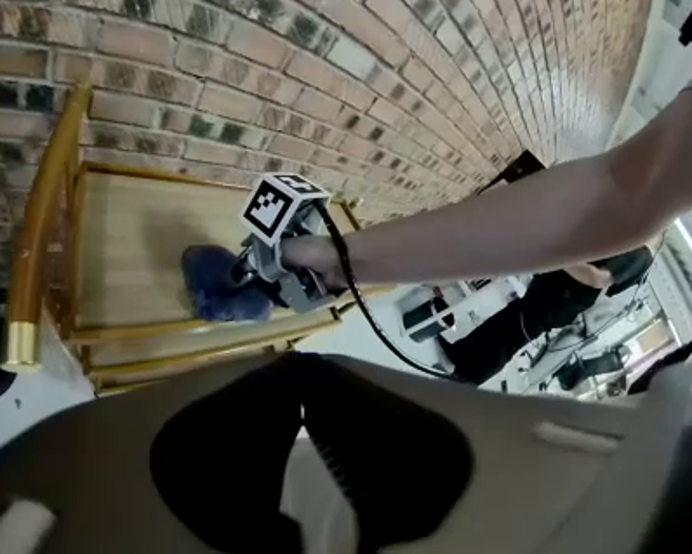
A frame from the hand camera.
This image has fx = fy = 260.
Please determine how far apart the point at (x=383, y=139) and the point at (x=122, y=365) are. I need it in meters. Round it.

Around 0.82 m, point to point.

Give a pixel on a shelf, and its distance along the optical axis in meters. If it isn't there, say 'n/a'.

(x=122, y=245), 0.29 m

Give a pixel on any cloth, and its distance along the optical axis in meters. If it isn't there, say 'n/a'.

(x=225, y=282), 0.34 m

